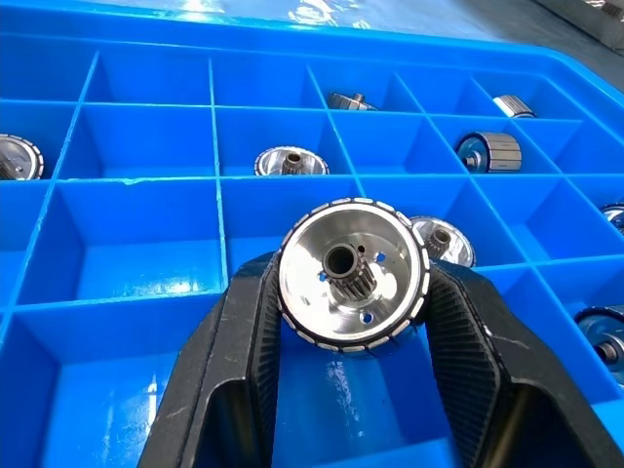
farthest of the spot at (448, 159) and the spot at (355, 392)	spot at (448, 159)
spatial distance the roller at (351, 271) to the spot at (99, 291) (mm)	96
